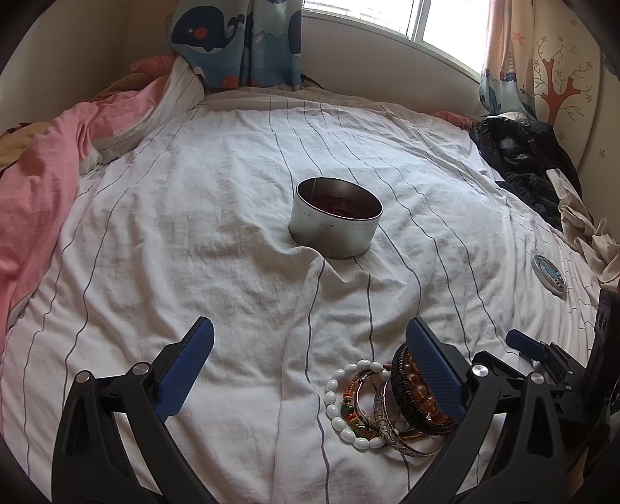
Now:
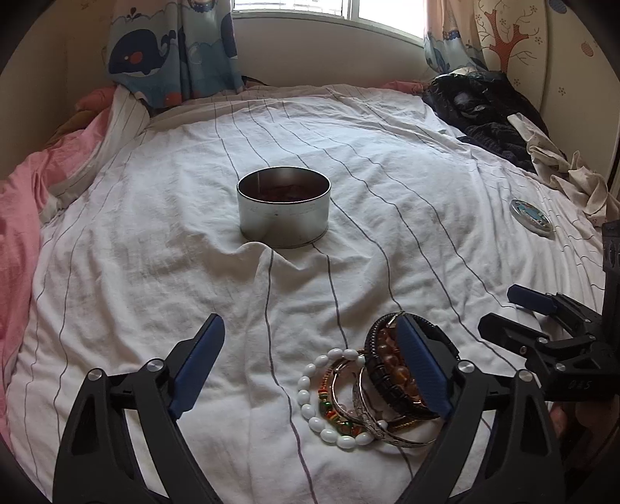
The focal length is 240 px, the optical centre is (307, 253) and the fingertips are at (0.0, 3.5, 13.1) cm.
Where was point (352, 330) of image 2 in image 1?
[379, 346]
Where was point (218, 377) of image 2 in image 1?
[252, 366]
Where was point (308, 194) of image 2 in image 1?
[358, 211]
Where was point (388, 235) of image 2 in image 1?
[424, 267]
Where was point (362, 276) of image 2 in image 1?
[396, 299]
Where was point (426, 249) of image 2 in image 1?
[453, 286]
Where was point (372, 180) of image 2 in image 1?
[416, 210]
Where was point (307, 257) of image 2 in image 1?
[352, 272]
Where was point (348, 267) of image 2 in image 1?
[385, 288]
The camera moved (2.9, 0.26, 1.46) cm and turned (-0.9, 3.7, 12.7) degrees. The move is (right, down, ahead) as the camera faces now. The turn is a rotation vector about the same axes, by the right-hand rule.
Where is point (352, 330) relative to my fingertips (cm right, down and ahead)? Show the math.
Match in image 1: (379, 346)
Lens distortion: too large to triangulate
Estimated depth: about 16.6 cm
Right of the camera: about 3.2 cm
Down from the camera: about 5.6 cm
Offset = (right, down, depth) - fingertips = (3.2, 5.6, 16.6) - (0.0, 3.5, 13.1) = (3.2, 2.1, 3.5) cm
Would closing now pinch that exact spot? no
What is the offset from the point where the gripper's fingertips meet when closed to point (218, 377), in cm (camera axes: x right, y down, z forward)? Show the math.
Match in image 1: (252, 366)
Lens distortion: too large to triangulate
Estimated depth: about 13.1 cm
Right of the camera: about -5.7 cm
Down from the camera: about 7.9 cm
Offset = (right, down, depth) - fingertips = (-5.7, 7.9, 13.1) - (0.0, 3.5, 13.1) = (-5.7, 4.4, 0.0) cm
Would closing now pinch that exact spot? no
